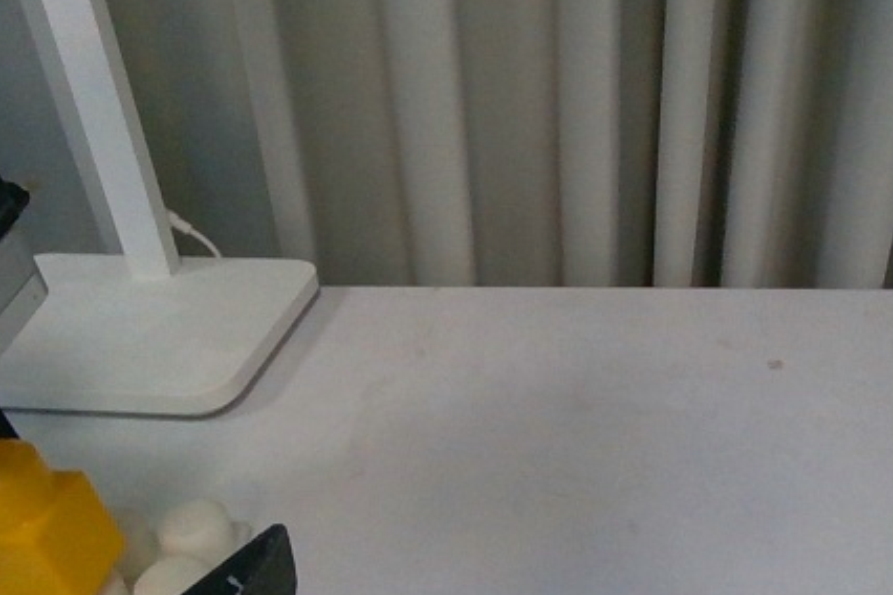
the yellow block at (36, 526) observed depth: 26.1 centimeters
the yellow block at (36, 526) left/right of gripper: Left
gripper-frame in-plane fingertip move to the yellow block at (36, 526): 17.1 centimeters left and 10.7 centimeters down
